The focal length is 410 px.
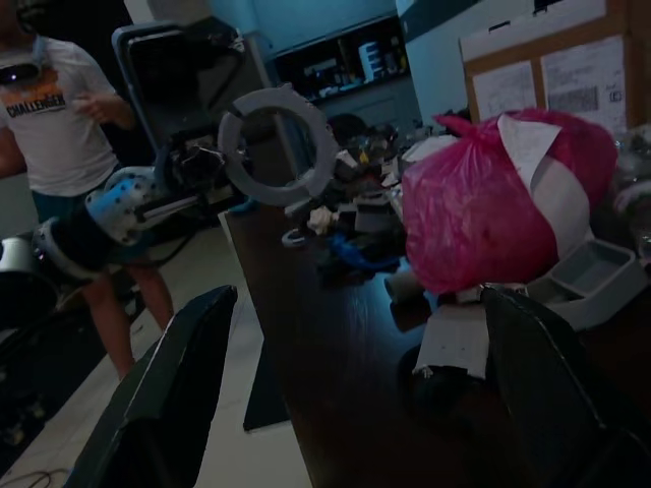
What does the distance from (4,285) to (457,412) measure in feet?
1.198

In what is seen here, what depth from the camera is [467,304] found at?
0.347 meters

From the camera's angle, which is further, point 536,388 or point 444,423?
point 444,423

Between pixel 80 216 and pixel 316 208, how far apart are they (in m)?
0.450

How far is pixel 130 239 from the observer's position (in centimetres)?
36.6

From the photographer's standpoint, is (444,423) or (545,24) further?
(545,24)

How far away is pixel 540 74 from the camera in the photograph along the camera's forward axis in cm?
59.6

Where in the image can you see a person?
[61,131]

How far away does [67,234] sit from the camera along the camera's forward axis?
35.3 cm

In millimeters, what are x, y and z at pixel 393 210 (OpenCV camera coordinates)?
(103, -41, 614)

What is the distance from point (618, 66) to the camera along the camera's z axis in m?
0.516

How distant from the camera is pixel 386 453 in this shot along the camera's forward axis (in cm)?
25.9

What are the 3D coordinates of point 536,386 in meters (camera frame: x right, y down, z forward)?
(0.042, 0.030, 0.081)

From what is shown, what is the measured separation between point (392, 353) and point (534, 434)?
27.5 cm

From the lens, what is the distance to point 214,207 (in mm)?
302

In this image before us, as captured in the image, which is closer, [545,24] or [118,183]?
[118,183]

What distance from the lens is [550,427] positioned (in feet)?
0.246

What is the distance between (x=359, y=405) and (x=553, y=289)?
0.181 meters
